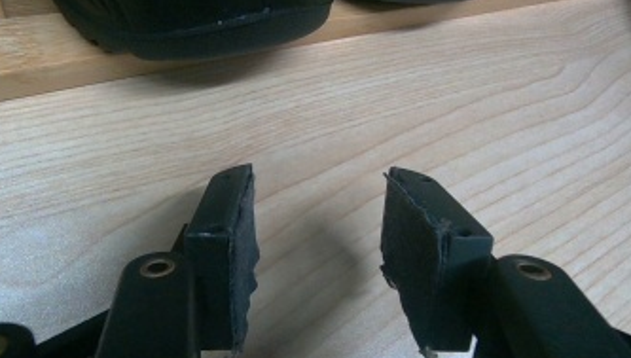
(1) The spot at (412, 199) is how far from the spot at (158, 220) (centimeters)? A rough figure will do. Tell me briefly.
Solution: The 3D distance between the spot at (158, 220) and the spot at (412, 199) comes to 6 cm.
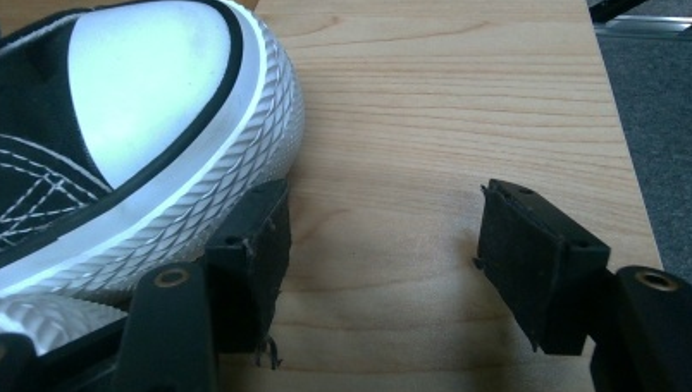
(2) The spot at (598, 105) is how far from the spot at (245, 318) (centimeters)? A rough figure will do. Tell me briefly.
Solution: The 3D distance between the spot at (245, 318) and the spot at (598, 105) comes to 14 cm.
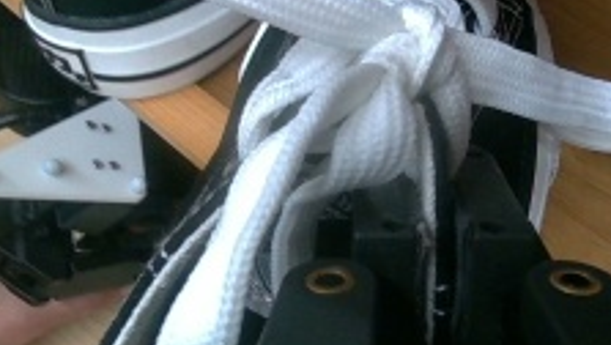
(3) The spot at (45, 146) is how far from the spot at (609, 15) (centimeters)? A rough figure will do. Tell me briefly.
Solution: The 3D distance between the spot at (609, 15) and the spot at (45, 146) comes to 24 cm.
